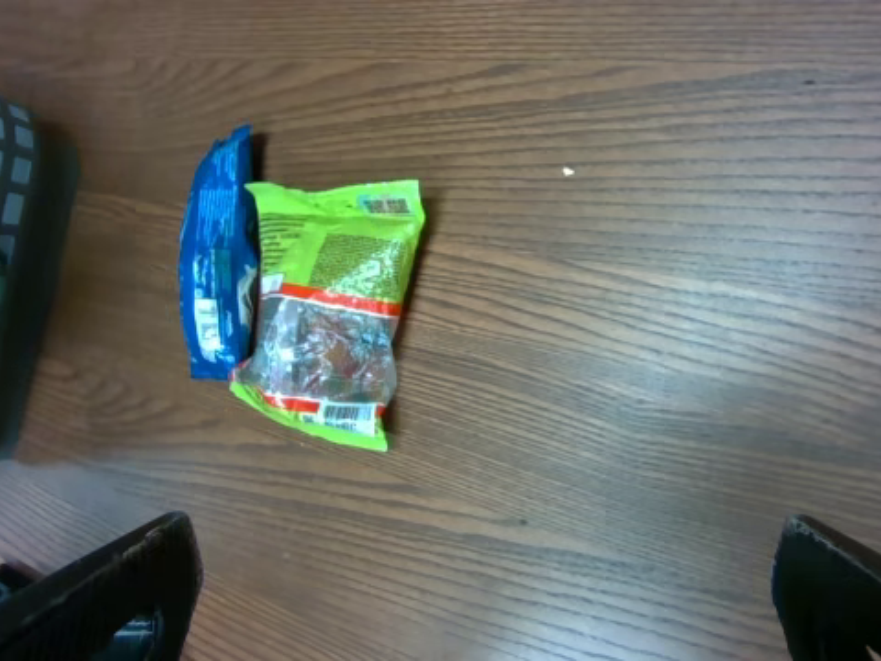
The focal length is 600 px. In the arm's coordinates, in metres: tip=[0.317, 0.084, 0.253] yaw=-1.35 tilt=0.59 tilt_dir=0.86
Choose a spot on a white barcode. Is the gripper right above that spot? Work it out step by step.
White barcode: at (347, 415)
Going straight down, the gripper lands at: (657, 406)
Error right in the image ≈ -0.197 m
Error up in the image ≈ -0.013 m
Image right, in the arm's axes = (cos(yaw), sin(yaw)) = (cos(-1.35), sin(-1.35)) = (0.219, -0.976)
Image up, in the arm's axes = (-sin(yaw), cos(yaw)) = (0.976, 0.219)
Move = error right · image right + error up · image up = -0.197 · (0.219, -0.976) + (-0.013) · (0.976, 0.219) = (-0.056, 0.189) m
Target = tip + move = (0.317, 0.084) + (-0.056, 0.189) = (0.261, 0.273) m
Length of the move = √((-0.056)² + 0.189²) = 0.197 m
Lined up (within 0.02 m)? 0.197 ≥ 0.02, so no
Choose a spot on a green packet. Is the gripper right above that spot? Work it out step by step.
Green packet: at (338, 235)
Going straight down, the gripper lands at: (657, 406)
Error right in the image ≈ -0.202 m
Error up in the image ≈ 0.107 m
Image right, in the arm's axes = (cos(yaw), sin(yaw)) = (cos(-1.35), sin(-1.35)) = (0.219, -0.976)
Image up, in the arm's axes = (-sin(yaw), cos(yaw)) = (0.976, 0.219)
Move = error right · image right + error up · image up = -0.202 · (0.219, -0.976) + 0.107 · (0.976, 0.219) = (0.060, 0.221) m
Target = tip + move = (0.317, 0.084) + (0.060, 0.221) = (0.377, 0.305) m
Length of the move = √(0.060² + 0.221²) = 0.229 m
Lined up (within 0.02 m)? 0.229 ≥ 0.02, so no
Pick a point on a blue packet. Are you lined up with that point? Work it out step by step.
Blue packet: at (217, 245)
Going straight down, the gripper lands at: (657, 406)
Error right in the image ≈ -0.299 m
Error up in the image ≈ 0.105 m
Image right, in the arm's axes = (cos(yaw), sin(yaw)) = (cos(-1.35), sin(-1.35)) = (0.219, -0.976)
Image up, in the arm's axes = (-sin(yaw), cos(yaw)) = (0.976, 0.219)
Move = error right · image right + error up · image up = -0.299 · (0.219, -0.976) + 0.105 · (0.976, 0.219) = (0.037, 0.315) m
Target = tip + move = (0.317, 0.084) + (0.037, 0.315) = (0.354, 0.399) m
Length of the move = √(0.037² + 0.315²) = 0.317 m
Lined up (within 0.02 m)? 0.317 ≥ 0.02, so no
